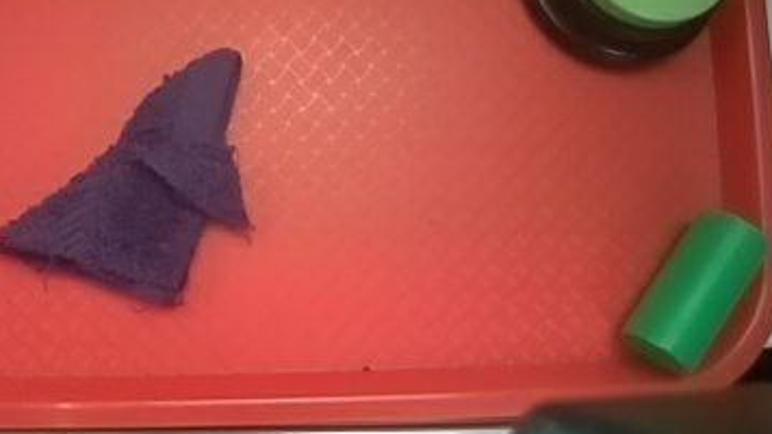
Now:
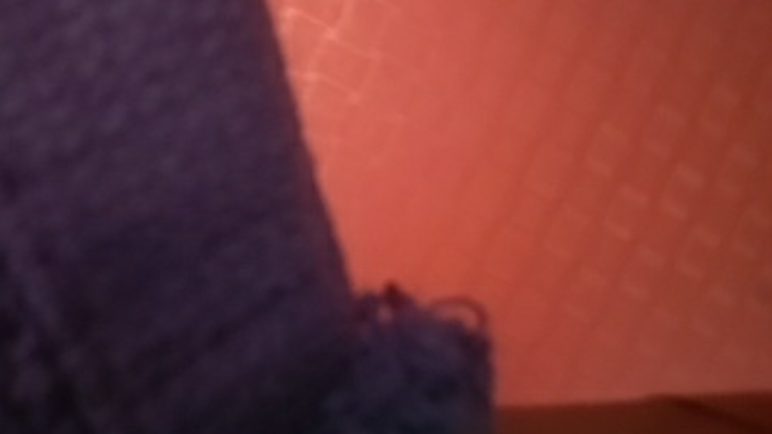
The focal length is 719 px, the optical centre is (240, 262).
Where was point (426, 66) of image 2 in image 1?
[305, 79]
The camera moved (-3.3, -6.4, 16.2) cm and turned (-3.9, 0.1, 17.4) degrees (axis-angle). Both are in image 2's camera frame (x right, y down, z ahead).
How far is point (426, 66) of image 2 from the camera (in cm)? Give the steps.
Match in image 1: (305, 79)
Lens distortion: small
Corrected for the turn = (305, 79) rotated by (3.9, -0.1, -17.4) degrees = (239, 15)
Parallax in x = 239 - 426 = -187 px
Pixels from centre = 239 - 240 = -1 px
Depth = (focal length * move right - pixels from centre * move ahead) / parallax = (719 * (-3.3) - (-1) * 16.2) / (-187) = (-2372.7 - (-16.2)) / (-187) = -2356.5 / (-187) = 12.6 cm
